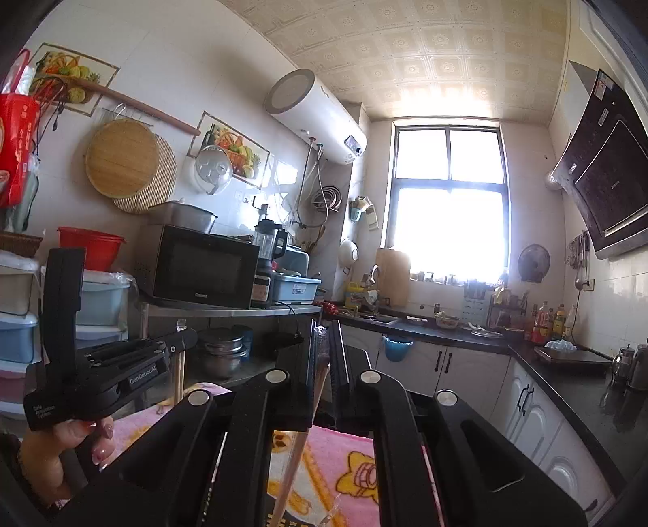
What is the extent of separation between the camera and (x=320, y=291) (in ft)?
5.762

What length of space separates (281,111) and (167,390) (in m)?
1.600

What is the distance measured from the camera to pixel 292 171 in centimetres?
179.3

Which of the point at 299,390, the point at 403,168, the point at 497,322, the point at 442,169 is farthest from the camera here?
the point at 403,168

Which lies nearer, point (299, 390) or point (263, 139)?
point (299, 390)

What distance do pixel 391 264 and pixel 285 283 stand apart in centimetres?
100.4

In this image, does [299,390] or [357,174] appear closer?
[299,390]

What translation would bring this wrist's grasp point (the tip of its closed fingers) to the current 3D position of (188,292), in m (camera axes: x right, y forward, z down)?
(-0.478, 0.666, 0.055)

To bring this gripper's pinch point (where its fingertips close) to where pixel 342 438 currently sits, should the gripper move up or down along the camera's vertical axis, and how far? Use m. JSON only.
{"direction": "down", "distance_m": 0.415}

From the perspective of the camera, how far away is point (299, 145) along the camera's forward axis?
1805 millimetres

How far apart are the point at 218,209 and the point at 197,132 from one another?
46.5 cm

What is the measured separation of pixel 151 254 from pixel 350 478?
36.58 inches

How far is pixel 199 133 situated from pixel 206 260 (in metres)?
0.781

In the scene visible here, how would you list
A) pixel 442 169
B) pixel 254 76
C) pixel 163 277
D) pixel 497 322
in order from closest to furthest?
1. pixel 163 277
2. pixel 254 76
3. pixel 497 322
4. pixel 442 169

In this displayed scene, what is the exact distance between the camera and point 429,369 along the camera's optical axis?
4.174ft

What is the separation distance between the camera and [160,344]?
16.5 cm

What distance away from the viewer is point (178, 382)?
0.615 ft

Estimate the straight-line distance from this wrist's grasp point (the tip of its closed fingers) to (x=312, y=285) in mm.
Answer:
1494

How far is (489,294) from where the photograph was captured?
1.600 meters

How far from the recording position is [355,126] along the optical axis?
5.604 feet

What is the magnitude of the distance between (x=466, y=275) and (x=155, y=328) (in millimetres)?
2164

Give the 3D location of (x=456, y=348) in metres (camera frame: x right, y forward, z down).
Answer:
(0.769, 1.215, 0.467)

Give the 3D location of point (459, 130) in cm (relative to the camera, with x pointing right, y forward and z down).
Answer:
(139.9, 196.8, -138.2)

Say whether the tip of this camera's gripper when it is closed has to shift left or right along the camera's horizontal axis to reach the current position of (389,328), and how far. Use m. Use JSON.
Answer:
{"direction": "right", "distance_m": 0.403}

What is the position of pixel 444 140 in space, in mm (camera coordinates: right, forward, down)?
(1233, 2047, -1273)

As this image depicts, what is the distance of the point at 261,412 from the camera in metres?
0.061

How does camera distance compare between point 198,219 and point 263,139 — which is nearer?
point 198,219
